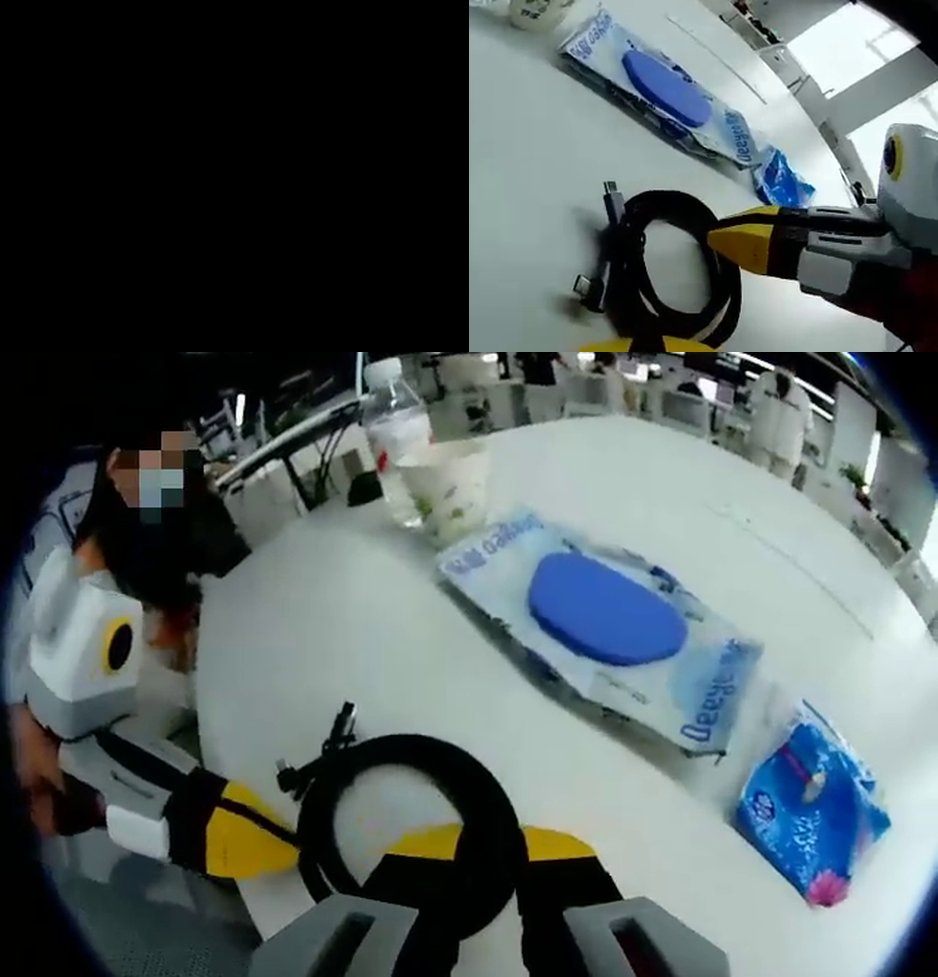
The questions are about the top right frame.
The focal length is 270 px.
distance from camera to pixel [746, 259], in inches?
6.3 inches

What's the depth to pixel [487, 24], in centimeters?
13.4 centimeters

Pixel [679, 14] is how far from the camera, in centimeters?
51.2 centimeters

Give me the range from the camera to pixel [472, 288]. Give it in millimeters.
68 millimeters

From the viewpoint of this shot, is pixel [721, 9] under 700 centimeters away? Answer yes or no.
Yes

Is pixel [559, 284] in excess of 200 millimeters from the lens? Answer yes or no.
No

